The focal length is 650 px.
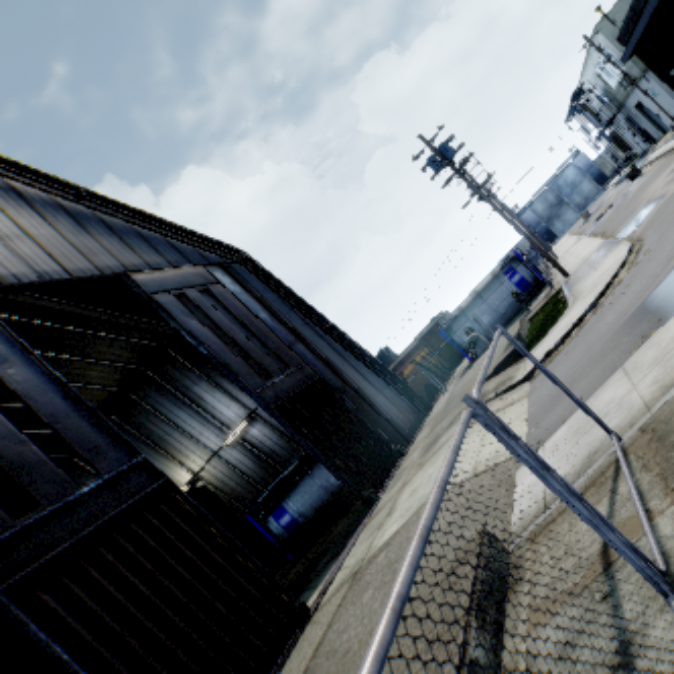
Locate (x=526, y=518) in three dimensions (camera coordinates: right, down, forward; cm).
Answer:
(272, 255, 890)

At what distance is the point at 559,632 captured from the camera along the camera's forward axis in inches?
228

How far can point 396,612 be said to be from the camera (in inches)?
85.6

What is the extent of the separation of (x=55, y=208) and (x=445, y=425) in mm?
14020

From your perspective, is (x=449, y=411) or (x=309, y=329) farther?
(x=309, y=329)

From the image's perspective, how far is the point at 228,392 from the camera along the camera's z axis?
31586 mm

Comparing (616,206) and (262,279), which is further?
(616,206)

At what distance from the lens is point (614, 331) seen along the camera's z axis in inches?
545

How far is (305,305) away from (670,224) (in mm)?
16367

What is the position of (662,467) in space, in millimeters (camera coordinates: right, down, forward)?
(3430, 1375, 6349)

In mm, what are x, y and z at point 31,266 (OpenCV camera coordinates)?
(-7709, -1905, 18827)

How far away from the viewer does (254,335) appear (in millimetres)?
24227

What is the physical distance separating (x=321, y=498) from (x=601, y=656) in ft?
78.2

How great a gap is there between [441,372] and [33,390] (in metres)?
30.7

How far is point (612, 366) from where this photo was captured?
11.8m

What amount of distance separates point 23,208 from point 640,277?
17744 millimetres

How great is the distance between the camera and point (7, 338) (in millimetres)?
15798

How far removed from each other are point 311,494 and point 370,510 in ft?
28.5

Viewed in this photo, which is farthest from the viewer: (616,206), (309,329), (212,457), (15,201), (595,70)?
(595,70)

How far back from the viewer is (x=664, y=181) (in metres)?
28.2

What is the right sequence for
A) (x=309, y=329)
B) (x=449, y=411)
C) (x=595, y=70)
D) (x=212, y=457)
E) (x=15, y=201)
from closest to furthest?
1. (x=15, y=201)
2. (x=449, y=411)
3. (x=309, y=329)
4. (x=212, y=457)
5. (x=595, y=70)

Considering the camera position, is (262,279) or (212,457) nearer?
(262,279)

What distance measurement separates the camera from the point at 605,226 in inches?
1428
